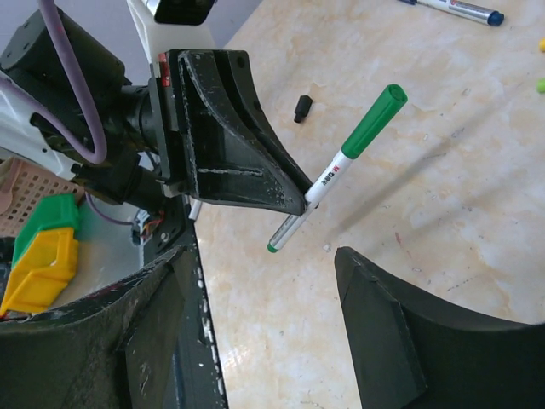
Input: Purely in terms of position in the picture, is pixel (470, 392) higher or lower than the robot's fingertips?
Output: lower
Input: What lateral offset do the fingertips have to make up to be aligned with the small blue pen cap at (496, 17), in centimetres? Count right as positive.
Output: +19.1
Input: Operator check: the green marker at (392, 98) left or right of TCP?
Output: right
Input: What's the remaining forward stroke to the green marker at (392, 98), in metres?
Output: 0.057
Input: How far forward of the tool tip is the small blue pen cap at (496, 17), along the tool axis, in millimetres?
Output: 216
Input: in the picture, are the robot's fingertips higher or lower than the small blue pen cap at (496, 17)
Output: lower
